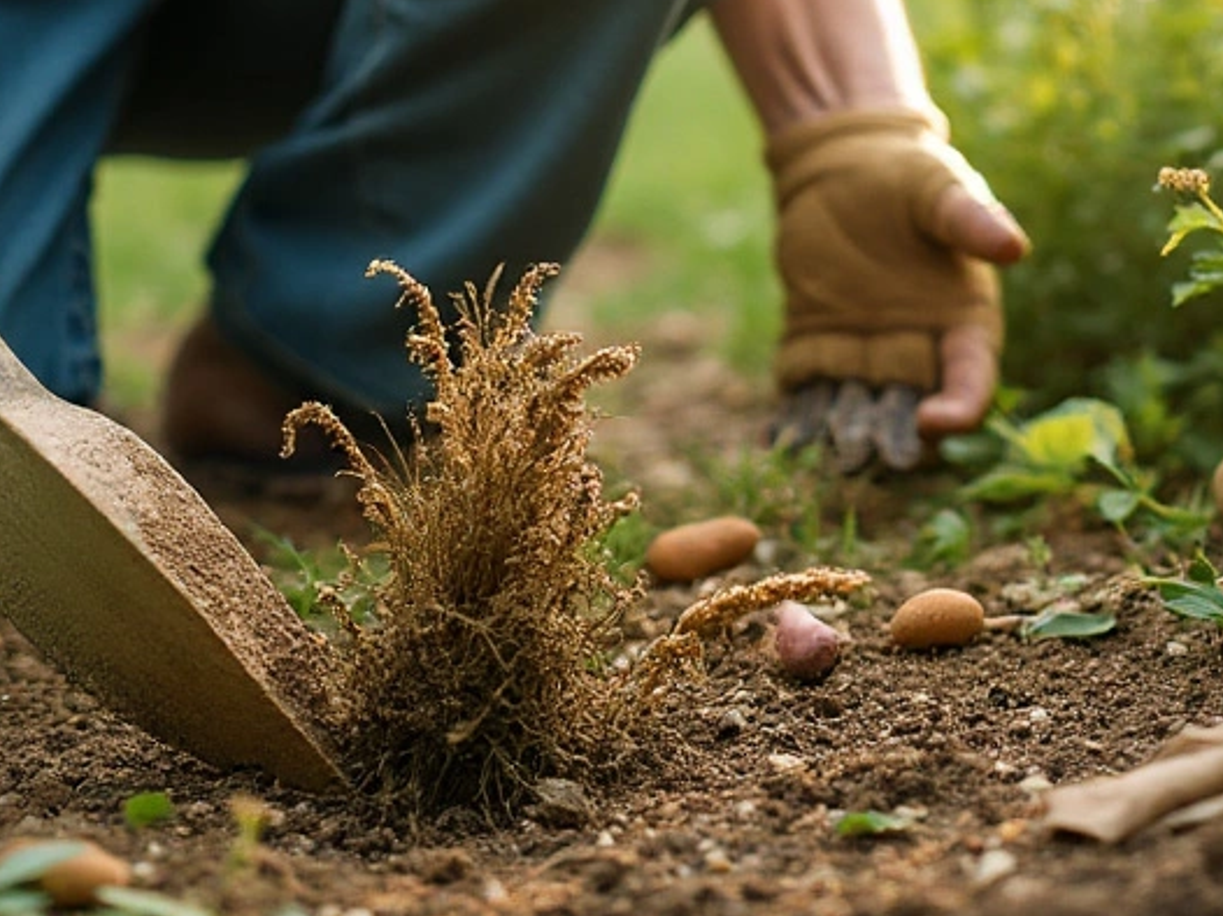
which is nearer, the garden trowel seen at x=82, y=521 or the brown leather shoe seen at x=231, y=414
=> garden trowel
How far is the garden trowel seen at x=82, y=521 from the brown leather shoe seen at x=231, y=414? I need it in meters.
=> 0.355
